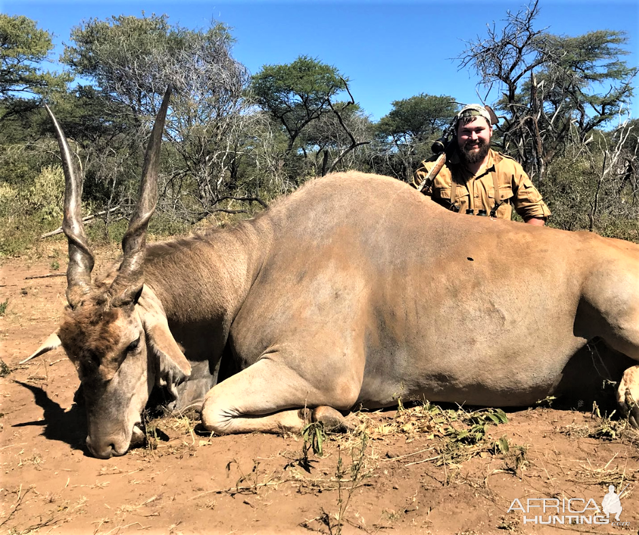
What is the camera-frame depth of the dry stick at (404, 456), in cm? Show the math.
Edge pixels: (383, 461), (433, 448)
True size across the view: about 31.2 cm
Size in pixels = sqrt((433 - 383)^2 + (461 - 448)^2) = 52 px
Focal length: about 530 px
Distance from the camera = focal length * true size / size in pixels = 530 * 31.2 / 52 = 318.0 cm
